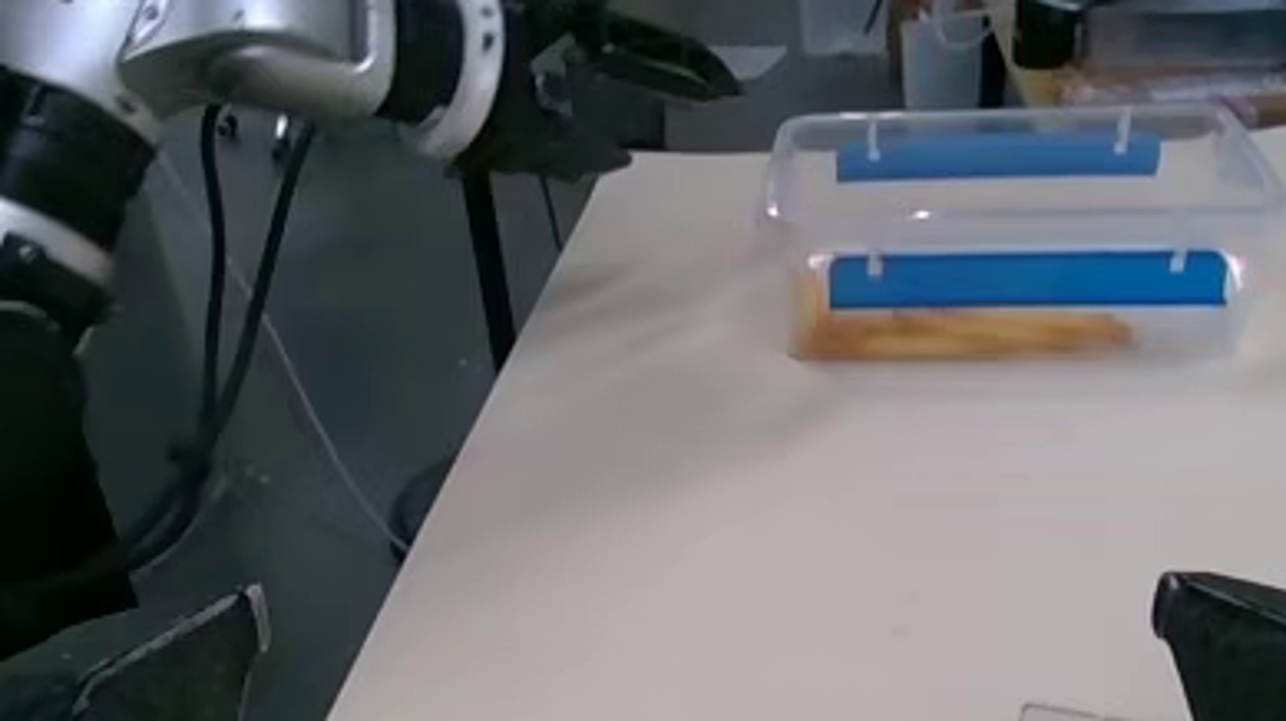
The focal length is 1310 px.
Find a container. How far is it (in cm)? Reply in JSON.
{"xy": [993, 262], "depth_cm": 48.2}
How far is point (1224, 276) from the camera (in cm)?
47.7
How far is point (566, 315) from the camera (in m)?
0.574
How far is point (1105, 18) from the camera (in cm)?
116.9
